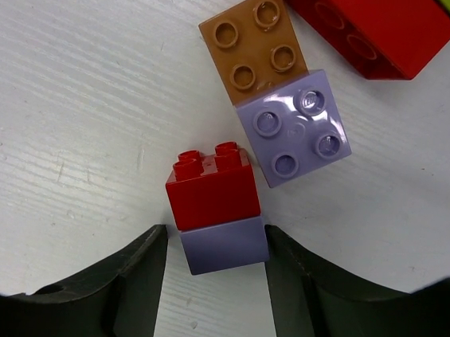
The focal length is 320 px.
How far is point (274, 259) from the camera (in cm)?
11.9
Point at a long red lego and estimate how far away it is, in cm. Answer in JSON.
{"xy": [372, 29], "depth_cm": 9.4}
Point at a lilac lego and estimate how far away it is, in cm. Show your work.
Pixel: (225, 244)
Opposite edges: (185, 253), (265, 238)
Span in pixels = √((265 − 185)² + (253 − 238)²) = 81 px
Real span ≈ 3.1 cm
Distance = focal length × real span ÷ span in pixels = 320 × 3.1 ÷ 81 = 12.2 cm
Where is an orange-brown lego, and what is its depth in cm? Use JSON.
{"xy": [252, 47], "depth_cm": 11.5}
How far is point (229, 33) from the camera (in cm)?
11.5
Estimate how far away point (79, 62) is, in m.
0.127
